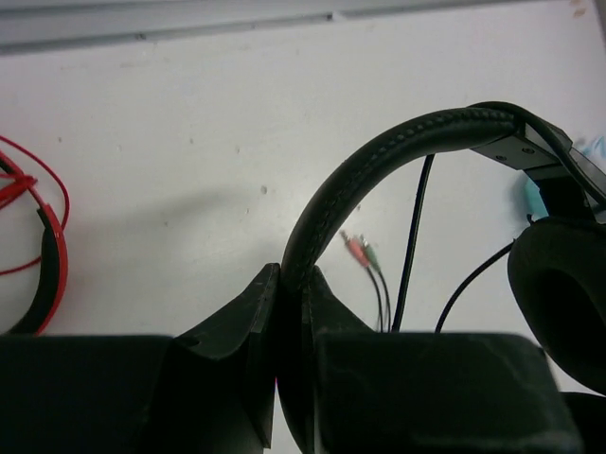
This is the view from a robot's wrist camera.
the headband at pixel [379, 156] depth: 0.12 metres
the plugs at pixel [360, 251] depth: 0.41 metres
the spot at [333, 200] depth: 0.12 metres
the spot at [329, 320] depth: 0.09 metres
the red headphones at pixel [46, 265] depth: 0.27 metres
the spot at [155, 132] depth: 0.33 metres
